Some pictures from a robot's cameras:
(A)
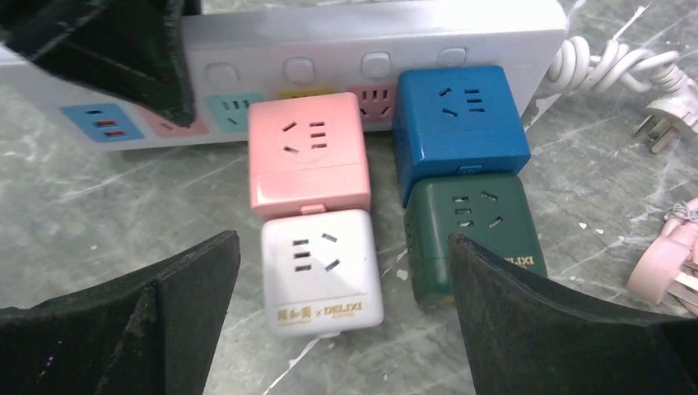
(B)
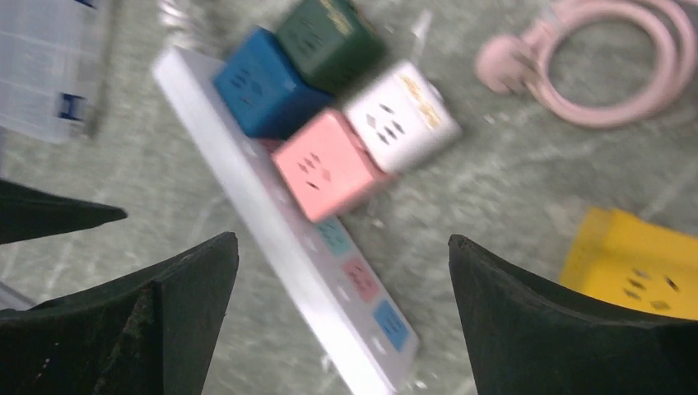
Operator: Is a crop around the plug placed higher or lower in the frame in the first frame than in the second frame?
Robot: lower
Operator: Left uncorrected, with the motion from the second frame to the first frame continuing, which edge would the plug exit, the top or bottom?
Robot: bottom
